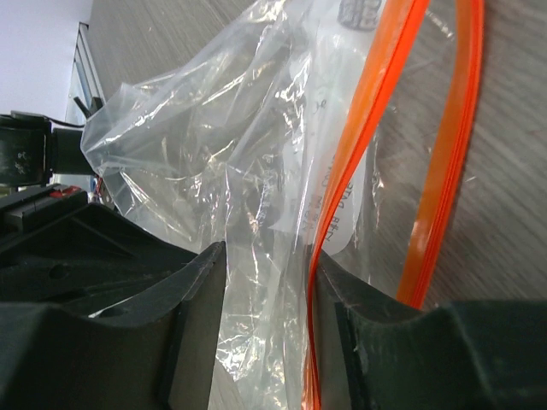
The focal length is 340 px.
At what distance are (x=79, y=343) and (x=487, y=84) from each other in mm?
139

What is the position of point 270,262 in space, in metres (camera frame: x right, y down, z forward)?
(0.001, 0.034, 0.210)

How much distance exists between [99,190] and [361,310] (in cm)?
47.7

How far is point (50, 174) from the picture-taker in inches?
16.86

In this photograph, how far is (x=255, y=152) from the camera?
0.22 metres

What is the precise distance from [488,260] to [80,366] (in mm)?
126

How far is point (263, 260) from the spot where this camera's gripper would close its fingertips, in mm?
67

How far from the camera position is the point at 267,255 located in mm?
212

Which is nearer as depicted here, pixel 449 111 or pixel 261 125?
pixel 449 111

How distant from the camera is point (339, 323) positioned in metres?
0.07

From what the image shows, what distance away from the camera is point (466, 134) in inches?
4.76

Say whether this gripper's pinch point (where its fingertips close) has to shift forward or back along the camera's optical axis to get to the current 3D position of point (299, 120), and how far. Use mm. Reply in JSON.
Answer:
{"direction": "forward", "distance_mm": 40}

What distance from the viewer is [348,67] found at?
162 millimetres

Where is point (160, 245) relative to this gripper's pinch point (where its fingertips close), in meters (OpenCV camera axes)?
(-0.065, 0.005, 0.059)

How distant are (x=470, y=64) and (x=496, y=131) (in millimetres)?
26

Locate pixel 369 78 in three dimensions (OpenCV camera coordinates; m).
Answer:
(0.045, -0.059, 0.150)

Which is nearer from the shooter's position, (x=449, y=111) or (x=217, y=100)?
(x=449, y=111)

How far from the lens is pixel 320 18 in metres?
0.17

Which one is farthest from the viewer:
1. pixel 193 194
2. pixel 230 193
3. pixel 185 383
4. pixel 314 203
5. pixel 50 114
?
pixel 50 114

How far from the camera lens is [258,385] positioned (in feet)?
0.72

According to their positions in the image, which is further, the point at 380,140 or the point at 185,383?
the point at 380,140

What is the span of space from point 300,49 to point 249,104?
0.05 m

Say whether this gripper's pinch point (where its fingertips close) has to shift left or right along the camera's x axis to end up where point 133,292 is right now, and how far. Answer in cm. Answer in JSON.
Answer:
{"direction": "left", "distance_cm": 7.4}

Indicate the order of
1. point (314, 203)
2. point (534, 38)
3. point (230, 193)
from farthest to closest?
point (230, 193)
point (314, 203)
point (534, 38)

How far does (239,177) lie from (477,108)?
0.15 meters

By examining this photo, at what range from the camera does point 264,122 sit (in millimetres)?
211

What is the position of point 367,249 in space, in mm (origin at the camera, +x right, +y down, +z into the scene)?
(45, 19, 155)
